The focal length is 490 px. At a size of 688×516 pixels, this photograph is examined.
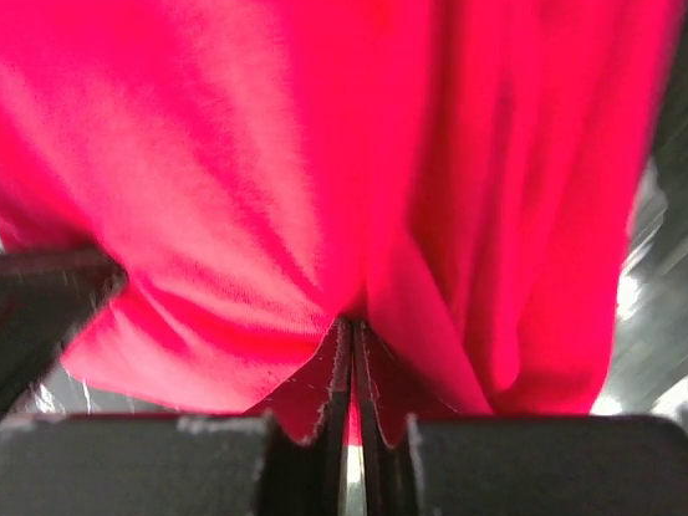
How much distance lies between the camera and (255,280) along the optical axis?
14.5cm

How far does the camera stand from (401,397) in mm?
87

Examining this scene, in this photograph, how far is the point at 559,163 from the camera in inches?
4.06

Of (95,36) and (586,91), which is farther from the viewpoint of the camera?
(95,36)

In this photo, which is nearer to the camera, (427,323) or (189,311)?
(427,323)

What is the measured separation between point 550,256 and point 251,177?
3.07 inches

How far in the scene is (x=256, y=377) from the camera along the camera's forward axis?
0.162 metres

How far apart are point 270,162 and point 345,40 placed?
3.6cm

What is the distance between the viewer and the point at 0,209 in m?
0.179

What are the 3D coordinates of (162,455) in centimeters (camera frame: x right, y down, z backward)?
(-1.2, 1.3, -3.2)

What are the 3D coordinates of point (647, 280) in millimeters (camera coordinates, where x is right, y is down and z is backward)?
(70, 5, -109)

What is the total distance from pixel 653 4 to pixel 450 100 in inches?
1.55

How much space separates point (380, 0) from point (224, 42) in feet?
0.132

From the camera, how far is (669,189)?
99 millimetres

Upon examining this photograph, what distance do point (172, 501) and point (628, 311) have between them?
0.380ft

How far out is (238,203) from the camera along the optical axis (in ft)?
0.449

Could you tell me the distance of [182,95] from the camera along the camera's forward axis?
13.1 centimetres

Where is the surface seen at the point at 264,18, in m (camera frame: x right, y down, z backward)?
(-0.018, -0.054, -0.110)

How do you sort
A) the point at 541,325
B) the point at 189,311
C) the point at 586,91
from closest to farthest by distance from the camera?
the point at 586,91
the point at 541,325
the point at 189,311

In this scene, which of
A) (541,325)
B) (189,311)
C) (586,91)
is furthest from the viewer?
(189,311)

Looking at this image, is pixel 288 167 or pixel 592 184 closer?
pixel 592 184

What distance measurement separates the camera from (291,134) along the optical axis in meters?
0.119

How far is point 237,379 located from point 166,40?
0.105 metres
